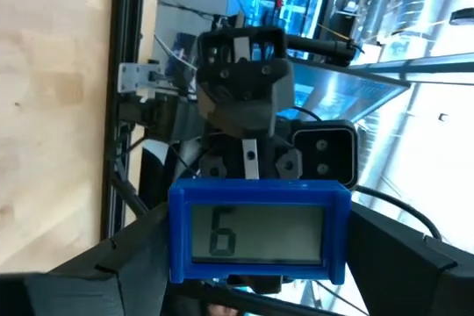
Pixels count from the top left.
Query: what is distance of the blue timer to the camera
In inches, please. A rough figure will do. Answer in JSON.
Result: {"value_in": 4}
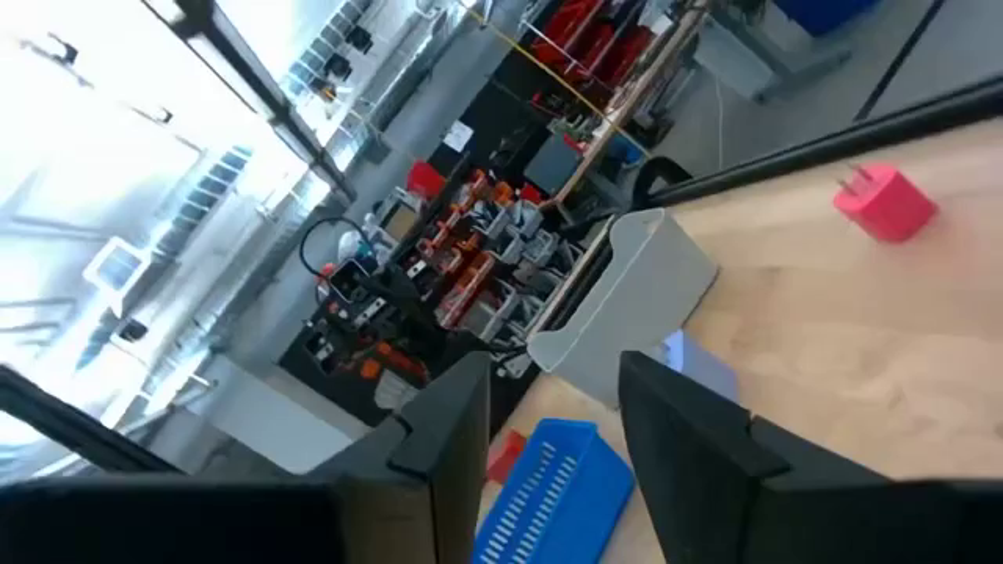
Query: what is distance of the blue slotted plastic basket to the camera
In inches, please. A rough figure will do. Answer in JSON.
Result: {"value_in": 15}
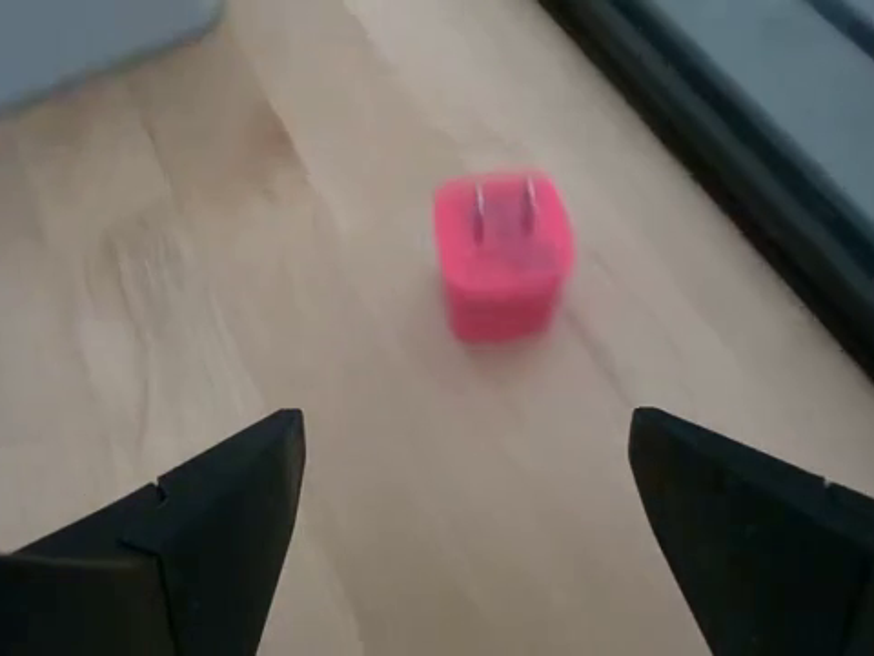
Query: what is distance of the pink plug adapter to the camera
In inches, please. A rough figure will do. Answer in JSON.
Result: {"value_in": 6}
